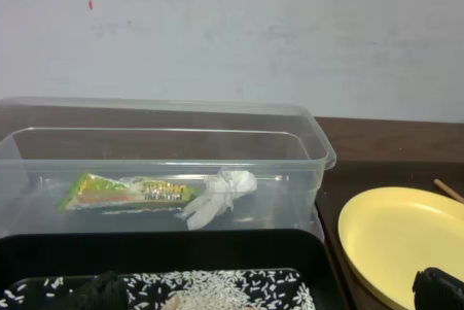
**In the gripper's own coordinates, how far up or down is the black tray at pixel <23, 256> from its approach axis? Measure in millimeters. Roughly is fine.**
105 mm down.

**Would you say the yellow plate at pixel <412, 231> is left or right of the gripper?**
Right.

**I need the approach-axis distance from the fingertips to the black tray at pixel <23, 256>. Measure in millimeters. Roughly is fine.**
About 133 mm.

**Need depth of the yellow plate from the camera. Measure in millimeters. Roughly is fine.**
About 360 mm.

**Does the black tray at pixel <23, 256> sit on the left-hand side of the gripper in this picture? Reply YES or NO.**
YES.

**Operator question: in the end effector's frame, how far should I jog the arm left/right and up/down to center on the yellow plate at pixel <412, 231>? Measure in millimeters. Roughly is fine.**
154 mm to the right, 146 mm down.

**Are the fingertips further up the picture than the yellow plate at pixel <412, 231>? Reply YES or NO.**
NO.

